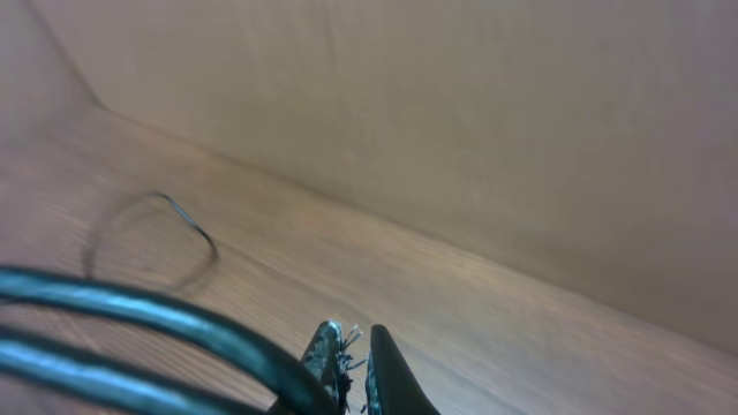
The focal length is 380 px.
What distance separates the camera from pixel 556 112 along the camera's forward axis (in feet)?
1.13

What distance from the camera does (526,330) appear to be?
1.500 ft

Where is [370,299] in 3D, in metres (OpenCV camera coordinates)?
(0.007, 0.128, 0.511)

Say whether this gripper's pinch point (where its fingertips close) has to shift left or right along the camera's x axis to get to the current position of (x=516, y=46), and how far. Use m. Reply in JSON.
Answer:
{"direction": "right", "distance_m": 0.132}

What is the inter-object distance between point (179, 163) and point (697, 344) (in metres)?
0.88

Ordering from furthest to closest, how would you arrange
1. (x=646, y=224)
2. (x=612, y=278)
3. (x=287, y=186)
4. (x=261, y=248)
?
(x=287, y=186) → (x=261, y=248) → (x=612, y=278) → (x=646, y=224)

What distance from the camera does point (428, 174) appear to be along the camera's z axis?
490 millimetres

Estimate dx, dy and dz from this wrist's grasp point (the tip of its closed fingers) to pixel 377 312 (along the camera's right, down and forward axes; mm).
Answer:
(16, 107, 400)

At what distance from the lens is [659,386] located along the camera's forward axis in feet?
1.31

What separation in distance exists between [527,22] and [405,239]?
1.126 ft

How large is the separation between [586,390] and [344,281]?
315 mm

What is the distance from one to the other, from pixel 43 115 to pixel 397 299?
1.04m

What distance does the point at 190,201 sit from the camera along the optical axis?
0.69m

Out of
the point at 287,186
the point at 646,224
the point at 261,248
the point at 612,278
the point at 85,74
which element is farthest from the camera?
the point at 85,74

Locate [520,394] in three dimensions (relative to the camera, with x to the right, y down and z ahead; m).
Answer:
(0.170, 0.208, 0.408)

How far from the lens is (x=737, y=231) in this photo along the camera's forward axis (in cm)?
32.4

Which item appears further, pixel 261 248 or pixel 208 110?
pixel 208 110

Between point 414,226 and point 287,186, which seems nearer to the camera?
point 414,226

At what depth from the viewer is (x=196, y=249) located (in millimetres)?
606

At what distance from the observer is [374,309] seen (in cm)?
49.9

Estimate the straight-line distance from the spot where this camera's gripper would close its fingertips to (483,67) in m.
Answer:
0.33

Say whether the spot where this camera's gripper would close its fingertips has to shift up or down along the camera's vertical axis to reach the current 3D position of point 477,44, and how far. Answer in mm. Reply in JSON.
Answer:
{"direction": "up", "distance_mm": 184}

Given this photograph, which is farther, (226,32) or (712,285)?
(226,32)

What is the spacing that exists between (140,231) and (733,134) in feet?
2.54

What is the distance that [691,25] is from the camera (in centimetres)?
25.4

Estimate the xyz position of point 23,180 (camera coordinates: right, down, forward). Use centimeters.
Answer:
(-73.6, -5.4, 79.8)

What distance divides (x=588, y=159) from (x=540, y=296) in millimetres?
208
